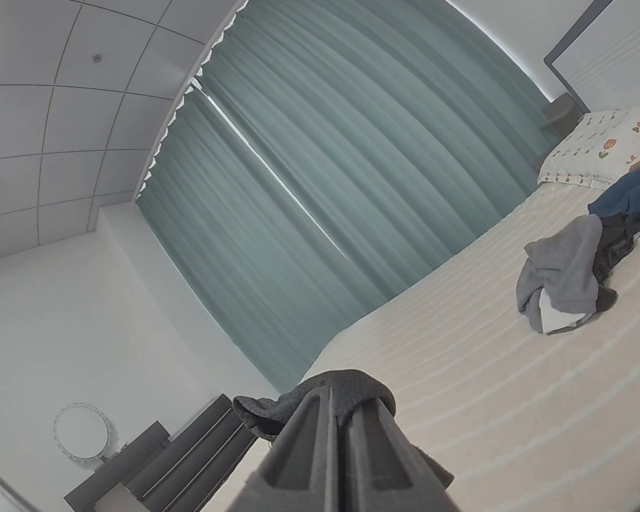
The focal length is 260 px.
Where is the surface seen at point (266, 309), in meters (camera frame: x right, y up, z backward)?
(-0.490, -0.488, -2.364)

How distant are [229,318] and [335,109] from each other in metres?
2.13

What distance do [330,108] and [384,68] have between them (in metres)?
0.44

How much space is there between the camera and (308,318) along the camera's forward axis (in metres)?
2.20

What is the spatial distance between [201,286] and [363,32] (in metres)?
2.66

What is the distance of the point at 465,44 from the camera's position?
1194 mm

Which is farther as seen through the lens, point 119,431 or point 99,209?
point 99,209

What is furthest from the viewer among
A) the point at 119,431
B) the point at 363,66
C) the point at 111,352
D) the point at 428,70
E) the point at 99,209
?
the point at 99,209

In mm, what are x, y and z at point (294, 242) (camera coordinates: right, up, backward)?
(-196, 100, -2053)

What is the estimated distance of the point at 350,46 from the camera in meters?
1.47

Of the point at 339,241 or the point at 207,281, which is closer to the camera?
the point at 339,241

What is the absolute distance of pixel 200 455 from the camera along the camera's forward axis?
5.901 ft

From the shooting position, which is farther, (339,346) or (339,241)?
(339,241)

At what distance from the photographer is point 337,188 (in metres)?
1.79

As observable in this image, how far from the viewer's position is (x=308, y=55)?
5.218 ft

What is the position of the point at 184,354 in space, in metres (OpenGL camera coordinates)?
(-1.335, -0.962, -2.365)

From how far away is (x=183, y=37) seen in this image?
5.278 ft

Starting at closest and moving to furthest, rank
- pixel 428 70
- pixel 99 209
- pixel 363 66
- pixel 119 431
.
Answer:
pixel 428 70 → pixel 363 66 → pixel 119 431 → pixel 99 209

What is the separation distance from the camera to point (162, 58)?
164.6 centimetres

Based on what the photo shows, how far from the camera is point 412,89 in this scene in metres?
1.41

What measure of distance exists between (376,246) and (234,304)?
151.9cm

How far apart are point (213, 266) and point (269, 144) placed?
1297 mm

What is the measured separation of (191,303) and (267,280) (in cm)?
100.4
